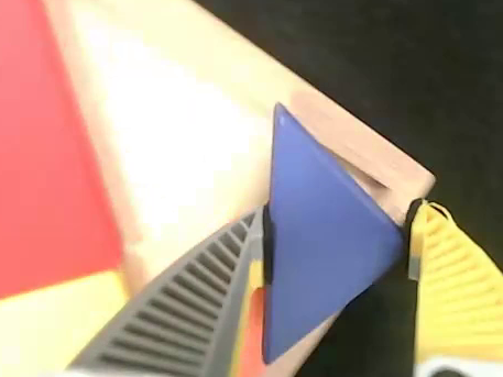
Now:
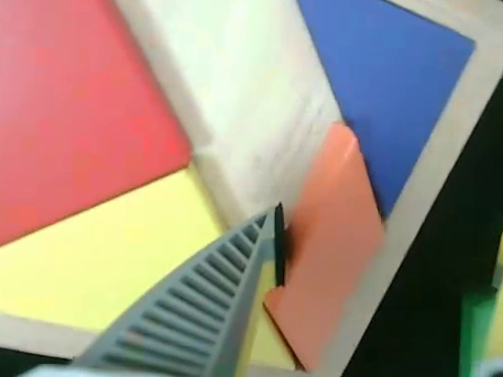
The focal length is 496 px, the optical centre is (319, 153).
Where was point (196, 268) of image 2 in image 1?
on the gripper
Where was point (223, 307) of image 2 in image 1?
on the gripper
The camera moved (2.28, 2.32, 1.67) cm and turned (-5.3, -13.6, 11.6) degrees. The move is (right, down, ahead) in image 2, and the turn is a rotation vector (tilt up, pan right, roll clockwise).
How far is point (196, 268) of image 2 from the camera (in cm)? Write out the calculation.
Same point in image 1: it moves with the camera, so can't triangulate
Estimated depth ≈ 10.1 cm
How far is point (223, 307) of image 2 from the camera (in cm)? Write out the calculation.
Same point in image 1: it moves with the camera, so can't triangulate
Estimated depth ≈ 9.4 cm
